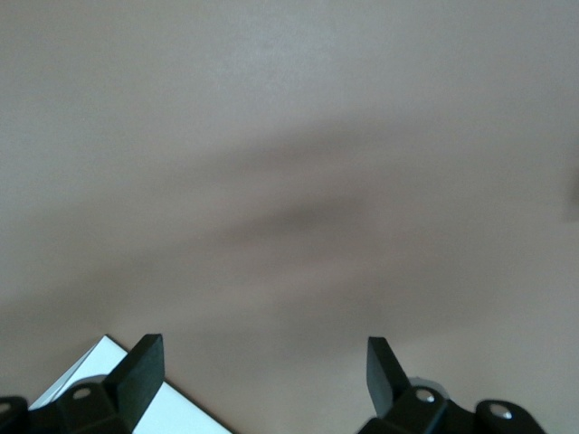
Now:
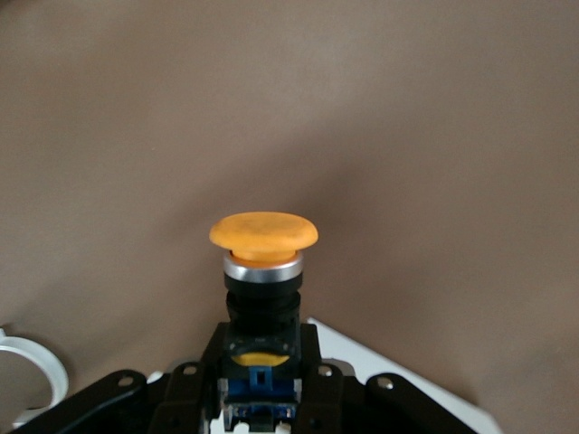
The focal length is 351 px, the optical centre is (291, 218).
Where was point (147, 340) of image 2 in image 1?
out of view
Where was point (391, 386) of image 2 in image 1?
on the gripper
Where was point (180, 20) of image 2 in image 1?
out of view
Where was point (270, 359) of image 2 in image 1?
moved
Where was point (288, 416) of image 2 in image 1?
moved
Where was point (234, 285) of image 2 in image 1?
moved
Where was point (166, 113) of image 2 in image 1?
out of view
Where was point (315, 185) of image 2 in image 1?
[120, 198]
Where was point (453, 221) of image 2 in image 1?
[273, 278]
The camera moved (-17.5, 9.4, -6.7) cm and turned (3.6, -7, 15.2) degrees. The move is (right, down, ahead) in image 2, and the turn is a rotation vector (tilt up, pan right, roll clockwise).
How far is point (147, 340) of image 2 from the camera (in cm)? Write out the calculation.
In image 1: out of view, so can't triangulate
Depth ~ 56.8 cm
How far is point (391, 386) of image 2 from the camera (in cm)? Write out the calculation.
In image 1: it moves with the camera, so can't triangulate
Depth ~ 10.6 cm
